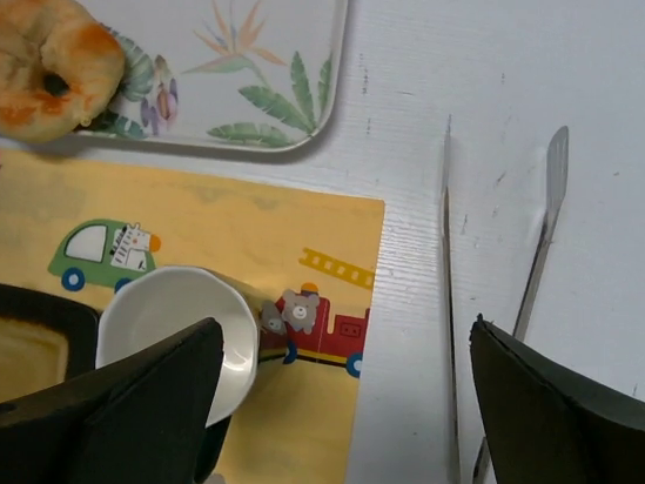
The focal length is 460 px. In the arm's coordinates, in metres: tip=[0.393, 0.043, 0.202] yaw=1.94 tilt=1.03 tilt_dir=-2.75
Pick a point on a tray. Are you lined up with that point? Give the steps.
Tray: at (233, 69)
Going straight down, the gripper lands at: (366, 337)
Offset right in the image ≈ -0.104 m
Offset up in the image ≈ 0.202 m
Image right, in the arm's axes = (cos(yaw), sin(yaw)) = (cos(1.94), sin(1.94)) = (-0.361, 0.933)
Image up, in the arm's axes = (-sin(yaw), cos(yaw)) = (-0.933, -0.361)
Move = offset right × image right + offset up × image up = -0.104 × (-0.361, 0.933) + 0.202 × (-0.933, -0.361) = (-0.151, -0.170) m
Goal = tip + move = (0.393, 0.043) + (-0.151, -0.170) = (0.242, -0.127) m
Distance to move = √((-0.151)² + (-0.170)²) = 0.227 m
Lined up (within 0.02 m)? 0.227 ≥ 0.02, so no
